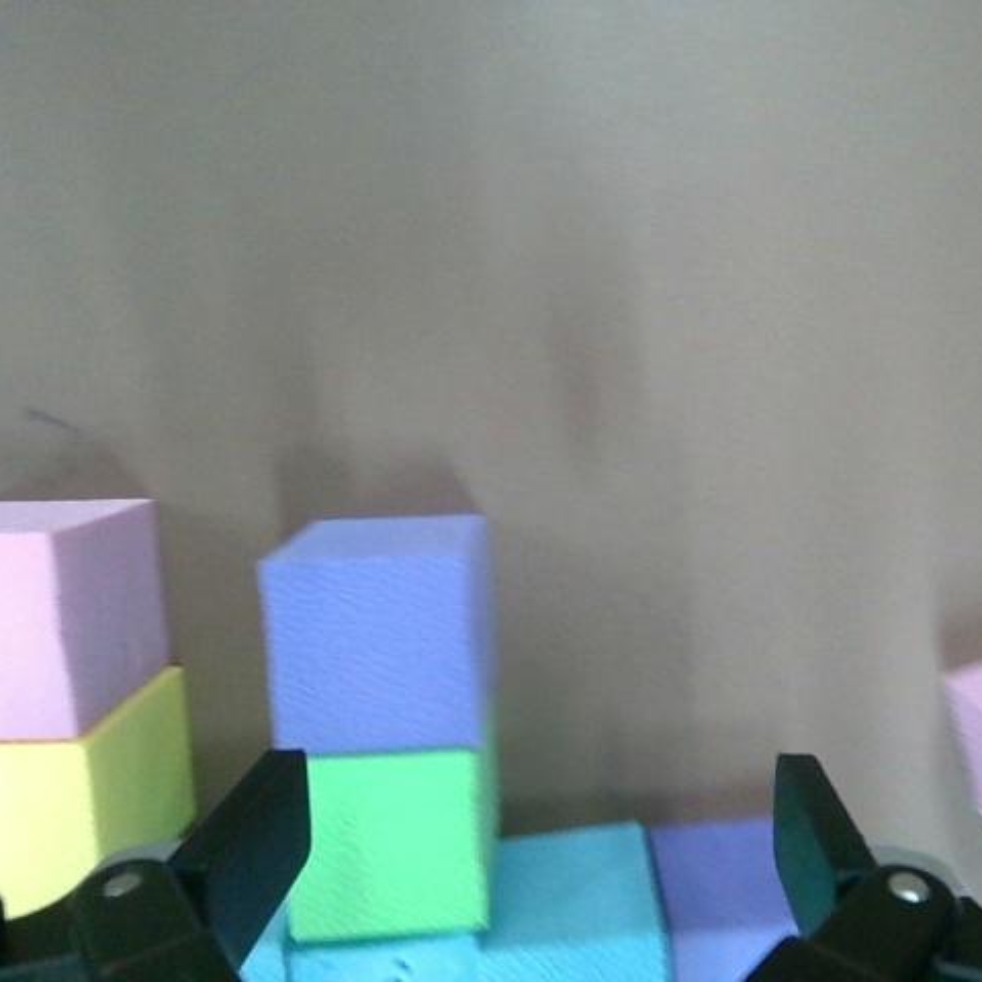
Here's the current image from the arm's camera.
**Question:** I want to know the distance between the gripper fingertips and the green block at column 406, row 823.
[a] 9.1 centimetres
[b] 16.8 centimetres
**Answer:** [a] 9.1 centimetres

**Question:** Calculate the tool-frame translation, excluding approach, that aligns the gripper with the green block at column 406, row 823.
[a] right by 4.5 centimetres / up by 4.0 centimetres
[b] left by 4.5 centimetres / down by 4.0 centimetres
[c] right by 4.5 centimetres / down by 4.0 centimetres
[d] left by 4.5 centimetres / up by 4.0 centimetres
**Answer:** [b] left by 4.5 centimetres / down by 4.0 centimetres

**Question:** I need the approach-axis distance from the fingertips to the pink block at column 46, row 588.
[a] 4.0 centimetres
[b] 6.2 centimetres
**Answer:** [b] 6.2 centimetres

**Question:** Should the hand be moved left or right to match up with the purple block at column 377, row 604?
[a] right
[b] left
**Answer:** [b] left

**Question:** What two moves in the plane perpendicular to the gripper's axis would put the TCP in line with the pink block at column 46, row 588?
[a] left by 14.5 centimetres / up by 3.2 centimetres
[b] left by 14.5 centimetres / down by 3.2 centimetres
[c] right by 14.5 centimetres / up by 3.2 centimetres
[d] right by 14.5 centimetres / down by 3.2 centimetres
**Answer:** [a] left by 14.5 centimetres / up by 3.2 centimetres

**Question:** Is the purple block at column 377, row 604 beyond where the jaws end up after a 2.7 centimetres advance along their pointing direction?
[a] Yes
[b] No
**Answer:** [a] Yes

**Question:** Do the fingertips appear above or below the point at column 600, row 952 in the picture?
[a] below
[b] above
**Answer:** [b] above

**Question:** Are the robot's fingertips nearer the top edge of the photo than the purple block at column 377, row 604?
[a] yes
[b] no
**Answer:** [b] no

